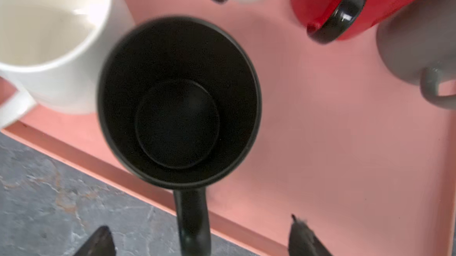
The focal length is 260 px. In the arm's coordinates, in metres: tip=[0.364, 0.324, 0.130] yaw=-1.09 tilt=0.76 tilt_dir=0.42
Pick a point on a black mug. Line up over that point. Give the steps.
Black mug: pixel (178, 102)
Spot straight below the gripper: (191, 223)
Offset right in the image ≈ -0.009 m
Offset up in the image ≈ 0.077 m
Image right, in the arm's axes = (cos(yaw), sin(yaw)) = (cos(-1.09), sin(-1.09)) = (0.462, -0.887)
Image up, in the arm's axes = (-sin(yaw), cos(yaw)) = (0.887, 0.462)
Move = offset right * image right + offset up * image up = -0.009 * (0.462, -0.887) + 0.077 * (0.887, 0.462) = (0.064, 0.044) m
New position = tip + move = (0.364, 0.324) + (0.064, 0.044) = (0.428, 0.368) m
Distance to move = sqrt(0.064^2 + 0.044^2) = 0.078 m
Already lined up (within 0.02 m)? 0.078 >= 0.02, so no
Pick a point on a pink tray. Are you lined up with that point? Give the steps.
Pink tray: pixel (341, 169)
Spot straight below the gripper: (191, 223)
Offset right in the image ≈ 0.130 m
Offset up in the image ≈ 0.025 m
Image right, in the arm's axes = (cos(yaw), sin(yaw)) = (cos(-1.09), sin(-1.09)) = (0.462, -0.887)
Image up, in the arm's axes = (-sin(yaw), cos(yaw)) = (0.887, 0.462)
Move = offset right * image right + offset up * image up = 0.130 * (0.462, -0.887) + 0.025 * (0.887, 0.462) = (0.082, -0.104) m
New position = tip + move = (0.364, 0.324) + (0.082, -0.104) = (0.446, 0.220) m
Distance to move = sqrt(0.082^2 + (-0.104)^2) = 0.132 m
Lined up (within 0.02 m)? 0.132 >= 0.02, so no
